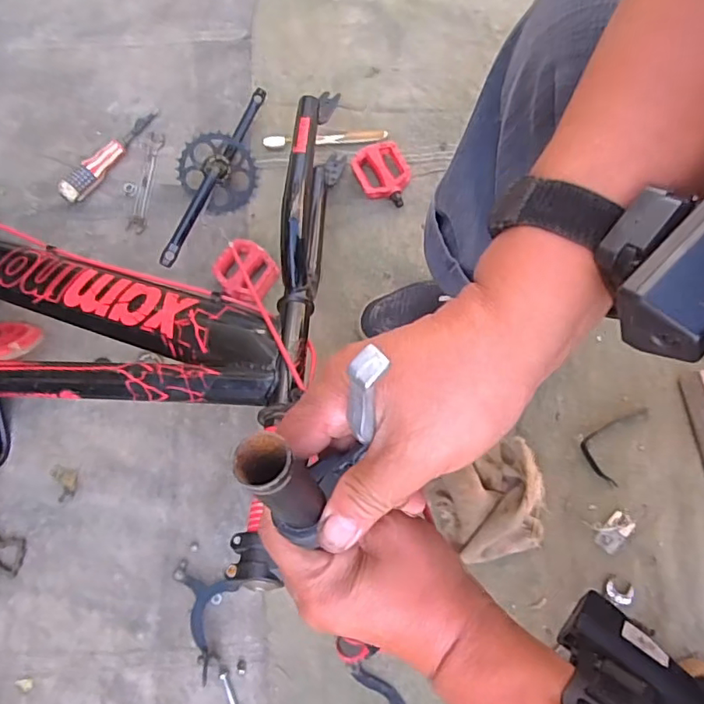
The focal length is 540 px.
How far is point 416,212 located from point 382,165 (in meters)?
0.081

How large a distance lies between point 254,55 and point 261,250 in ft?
1.107

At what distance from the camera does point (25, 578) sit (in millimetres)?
656

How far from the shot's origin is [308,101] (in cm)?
66.8

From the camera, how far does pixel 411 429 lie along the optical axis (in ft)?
0.697

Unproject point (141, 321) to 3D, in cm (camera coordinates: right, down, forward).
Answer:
(-21.9, -3.2, 56.5)

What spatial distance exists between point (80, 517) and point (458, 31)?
88.4 centimetres

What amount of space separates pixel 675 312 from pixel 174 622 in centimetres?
66.0

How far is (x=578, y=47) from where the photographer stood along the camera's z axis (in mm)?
285

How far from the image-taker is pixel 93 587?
655 mm

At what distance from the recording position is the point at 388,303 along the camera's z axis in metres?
0.706

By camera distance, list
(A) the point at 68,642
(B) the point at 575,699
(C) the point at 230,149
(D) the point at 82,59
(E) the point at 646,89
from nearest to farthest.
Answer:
(E) the point at 646,89 → (B) the point at 575,699 → (A) the point at 68,642 → (C) the point at 230,149 → (D) the point at 82,59

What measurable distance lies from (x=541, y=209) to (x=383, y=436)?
0.110 meters

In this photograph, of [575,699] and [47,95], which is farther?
[47,95]

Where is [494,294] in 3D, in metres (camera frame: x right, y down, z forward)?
(0.057, -0.023, 0.216)

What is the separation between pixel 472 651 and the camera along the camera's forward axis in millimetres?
257

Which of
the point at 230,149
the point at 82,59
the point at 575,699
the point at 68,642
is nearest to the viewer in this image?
the point at 575,699

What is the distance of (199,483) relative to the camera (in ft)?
2.249

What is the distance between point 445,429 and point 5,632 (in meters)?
0.687

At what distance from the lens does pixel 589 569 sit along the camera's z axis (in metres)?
0.663

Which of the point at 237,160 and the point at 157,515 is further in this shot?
the point at 237,160

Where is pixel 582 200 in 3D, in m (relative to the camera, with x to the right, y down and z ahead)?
(0.088, -0.058, 0.208)

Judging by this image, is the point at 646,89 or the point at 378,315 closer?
the point at 646,89
